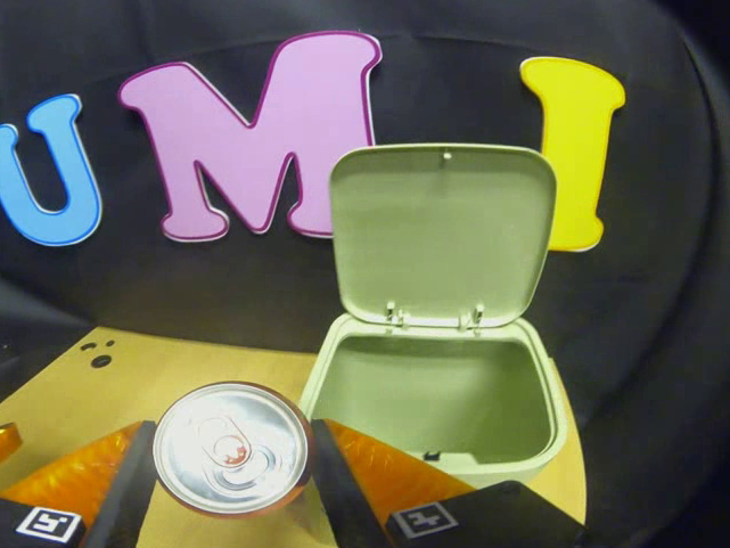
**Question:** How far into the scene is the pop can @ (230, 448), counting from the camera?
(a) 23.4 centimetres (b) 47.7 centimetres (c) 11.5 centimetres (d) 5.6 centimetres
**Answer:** c

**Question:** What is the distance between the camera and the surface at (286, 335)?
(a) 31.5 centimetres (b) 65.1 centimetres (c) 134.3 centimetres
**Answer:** b

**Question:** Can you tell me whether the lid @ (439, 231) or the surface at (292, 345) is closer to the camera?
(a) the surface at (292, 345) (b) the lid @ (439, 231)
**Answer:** b

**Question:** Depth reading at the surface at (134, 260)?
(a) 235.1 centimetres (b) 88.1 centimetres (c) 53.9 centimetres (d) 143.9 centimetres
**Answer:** c

